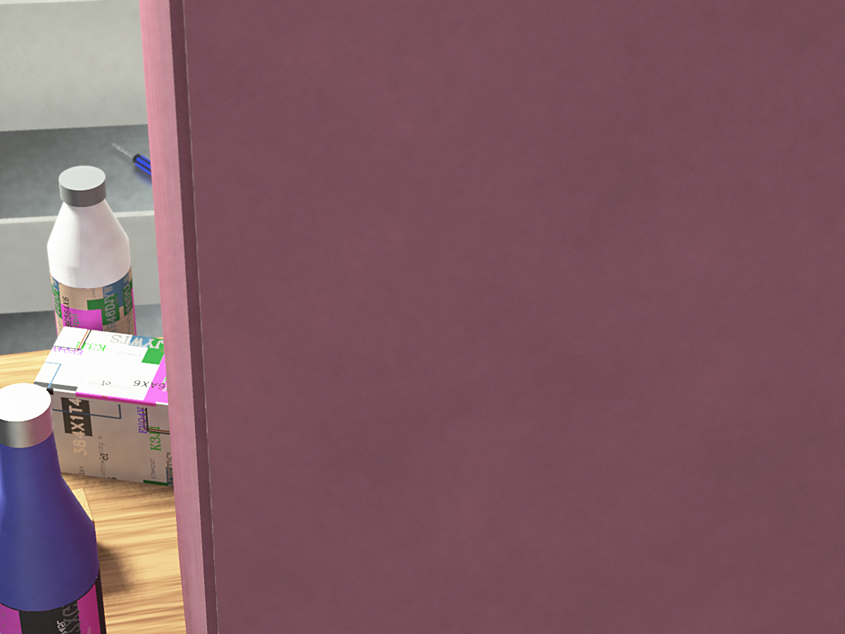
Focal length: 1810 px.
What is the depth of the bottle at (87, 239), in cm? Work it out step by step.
Physical span ≈ 11.2 cm
Opposite edges: (81, 165), (95, 330)
Span in pixels = √((95 - 81)² + (330 - 165)²) = 166 px
Distance from the camera = focal length · physical span / span in pixels = 1810 · 11.2 / 166 = 122.1 cm
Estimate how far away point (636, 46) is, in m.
0.490
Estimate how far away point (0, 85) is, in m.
3.097
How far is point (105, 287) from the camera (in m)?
1.204
